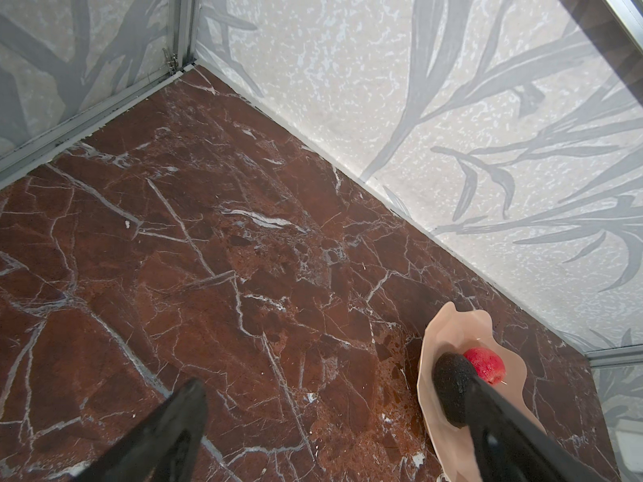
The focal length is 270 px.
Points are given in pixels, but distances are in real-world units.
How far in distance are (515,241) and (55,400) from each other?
2.370 feet

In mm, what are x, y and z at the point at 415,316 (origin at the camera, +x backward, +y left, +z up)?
(-457, -162, -121)

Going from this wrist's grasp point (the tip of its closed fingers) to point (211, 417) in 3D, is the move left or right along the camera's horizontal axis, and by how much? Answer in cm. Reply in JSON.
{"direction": "left", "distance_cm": 11.3}

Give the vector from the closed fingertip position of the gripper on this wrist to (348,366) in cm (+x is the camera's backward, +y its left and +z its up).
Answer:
(-26.7, -3.2, -10.8)

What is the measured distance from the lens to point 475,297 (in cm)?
56.2

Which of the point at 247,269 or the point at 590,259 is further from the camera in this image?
the point at 590,259

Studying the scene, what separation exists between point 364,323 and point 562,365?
580mm

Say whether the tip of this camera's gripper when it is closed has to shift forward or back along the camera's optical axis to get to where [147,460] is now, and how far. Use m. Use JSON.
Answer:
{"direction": "back", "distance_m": 0.026}

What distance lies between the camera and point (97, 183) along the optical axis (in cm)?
31.4

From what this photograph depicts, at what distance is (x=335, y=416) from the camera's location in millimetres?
328

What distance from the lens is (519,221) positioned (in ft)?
1.719

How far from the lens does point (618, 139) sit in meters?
0.378

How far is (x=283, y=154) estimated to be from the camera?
470mm

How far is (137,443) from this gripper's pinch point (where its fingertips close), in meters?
0.057

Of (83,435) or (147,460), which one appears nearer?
(147,460)

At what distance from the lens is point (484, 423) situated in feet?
0.263

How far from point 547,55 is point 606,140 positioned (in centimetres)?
16.3

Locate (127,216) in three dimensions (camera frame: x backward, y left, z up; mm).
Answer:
(-315, 216, 26)

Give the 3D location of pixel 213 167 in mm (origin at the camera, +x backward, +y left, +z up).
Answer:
(-394, 153, 98)

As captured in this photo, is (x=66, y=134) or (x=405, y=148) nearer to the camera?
(x=66, y=134)

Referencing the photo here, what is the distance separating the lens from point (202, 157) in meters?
0.391

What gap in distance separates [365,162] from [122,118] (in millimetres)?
390

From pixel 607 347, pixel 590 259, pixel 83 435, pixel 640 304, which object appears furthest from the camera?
pixel 607 347

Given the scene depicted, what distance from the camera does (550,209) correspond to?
486mm

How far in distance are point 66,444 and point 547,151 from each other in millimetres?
669

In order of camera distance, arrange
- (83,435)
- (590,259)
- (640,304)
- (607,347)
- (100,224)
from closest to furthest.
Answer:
(83,435) < (100,224) < (590,259) < (640,304) < (607,347)

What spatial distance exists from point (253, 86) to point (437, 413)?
598 millimetres
